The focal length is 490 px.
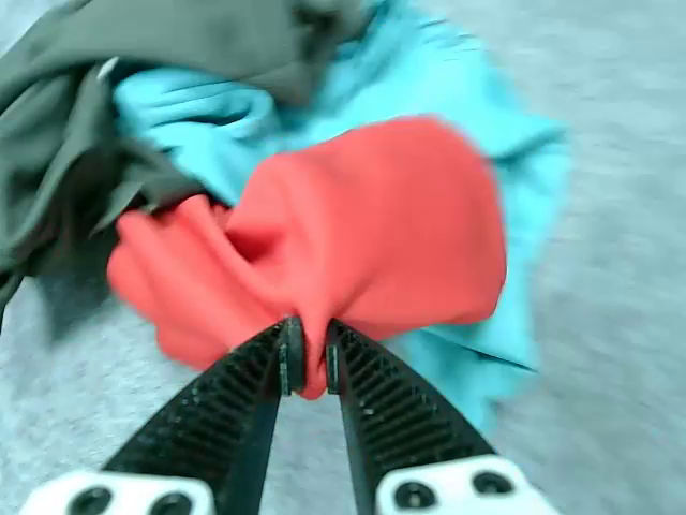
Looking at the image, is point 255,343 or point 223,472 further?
point 255,343

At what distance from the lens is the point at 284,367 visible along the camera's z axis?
0.12 m

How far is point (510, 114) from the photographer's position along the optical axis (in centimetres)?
24.0

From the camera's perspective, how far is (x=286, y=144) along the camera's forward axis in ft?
0.81

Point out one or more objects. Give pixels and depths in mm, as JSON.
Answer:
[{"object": "red shirt", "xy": [364, 237], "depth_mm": 155}, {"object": "turquoise shirt", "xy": [429, 64], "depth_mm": 249}, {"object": "dark grey shirt", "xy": [162, 44], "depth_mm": 211}]

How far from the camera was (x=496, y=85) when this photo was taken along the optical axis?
252mm

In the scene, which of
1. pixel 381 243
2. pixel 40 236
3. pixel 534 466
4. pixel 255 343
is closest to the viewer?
pixel 255 343

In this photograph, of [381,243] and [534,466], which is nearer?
[381,243]

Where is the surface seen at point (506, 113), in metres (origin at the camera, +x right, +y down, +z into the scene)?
(0.087, -0.068, 0.240)

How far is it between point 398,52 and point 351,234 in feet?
0.46

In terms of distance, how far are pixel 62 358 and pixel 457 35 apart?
0.902ft

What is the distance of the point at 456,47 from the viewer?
255 millimetres

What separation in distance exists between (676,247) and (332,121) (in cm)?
20.1

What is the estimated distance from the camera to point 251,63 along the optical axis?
0.22 m

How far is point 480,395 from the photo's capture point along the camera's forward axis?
223 mm

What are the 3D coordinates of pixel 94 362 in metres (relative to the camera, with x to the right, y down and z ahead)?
(-0.127, 0.059, 0.264)

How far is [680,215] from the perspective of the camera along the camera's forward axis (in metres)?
0.27

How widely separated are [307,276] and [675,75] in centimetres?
26.7
